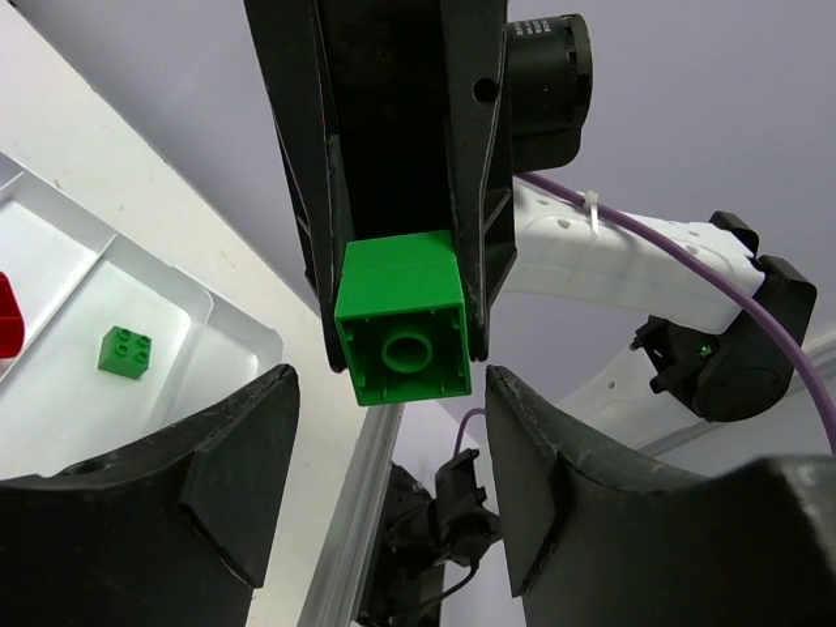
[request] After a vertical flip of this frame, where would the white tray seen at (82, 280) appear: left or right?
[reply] left
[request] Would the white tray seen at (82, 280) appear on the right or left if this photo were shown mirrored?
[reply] right
